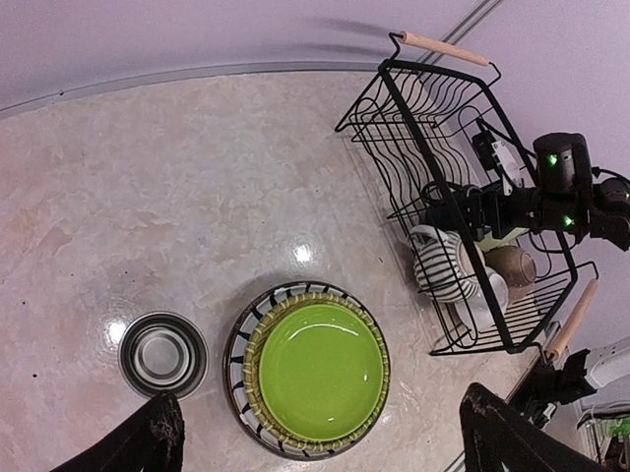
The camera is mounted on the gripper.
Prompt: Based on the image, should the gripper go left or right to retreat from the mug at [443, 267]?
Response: left

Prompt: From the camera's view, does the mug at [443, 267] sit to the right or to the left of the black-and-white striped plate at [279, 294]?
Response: right

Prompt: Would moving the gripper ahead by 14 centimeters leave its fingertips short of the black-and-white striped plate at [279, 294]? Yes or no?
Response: yes

